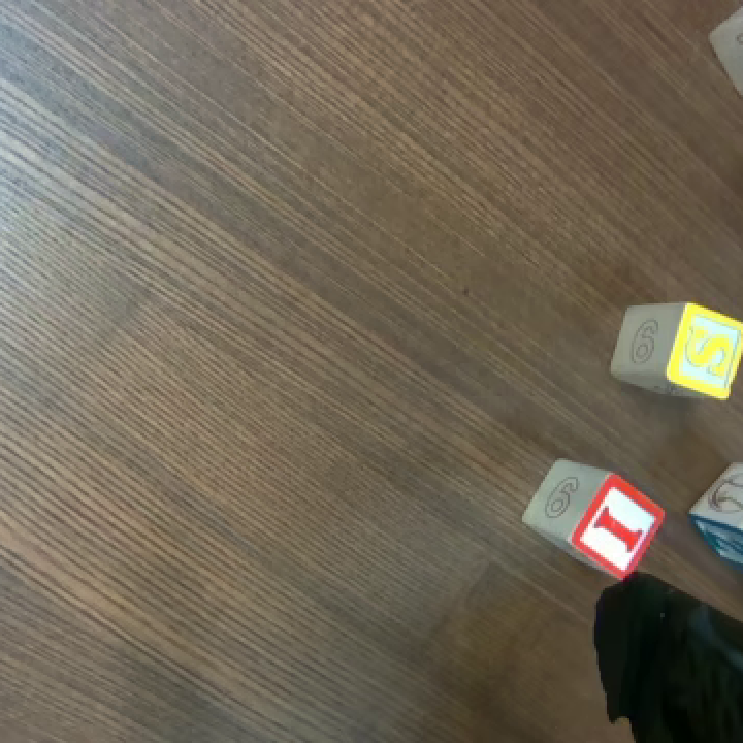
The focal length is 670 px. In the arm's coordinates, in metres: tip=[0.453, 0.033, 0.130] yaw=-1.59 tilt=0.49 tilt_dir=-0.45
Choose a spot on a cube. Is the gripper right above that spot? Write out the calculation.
Cube: pixel (595, 517)
Where the gripper would land: (200, 463)
Error right in the image ≈ 0.135 m
Error up in the image ≈ -0.016 m
Image right, in the arm's axes = (cos(yaw), sin(yaw)) = (cos(-1.59), sin(-1.59)) = (-0.019, -1.000)
Image up, in the arm's axes = (-sin(yaw), cos(yaw)) = (1.000, -0.019)
Move = error right · image right + error up · image up = 0.135 · (-0.019, -1.000) + (-0.016) · (1.000, -0.019) = (-0.019, -0.135) m
Goal = tip + move = (0.453, 0.033) + (-0.019, -0.135) = (0.434, -0.102) m
Length of the move = √((-0.019)² + (-0.135)²) = 0.136 m
Lined up (within 0.02 m)? 0.136 ≥ 0.02, so no
